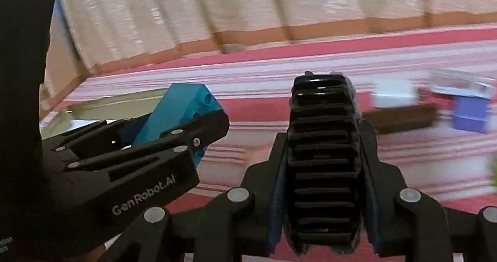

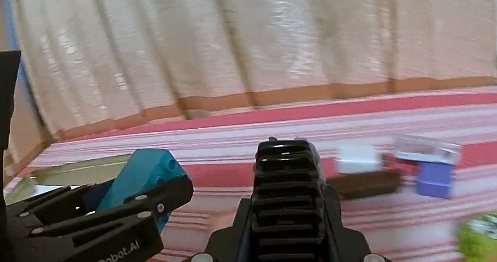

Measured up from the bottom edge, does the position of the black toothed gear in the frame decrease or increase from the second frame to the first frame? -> increase
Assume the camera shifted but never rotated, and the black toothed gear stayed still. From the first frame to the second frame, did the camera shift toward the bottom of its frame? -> no
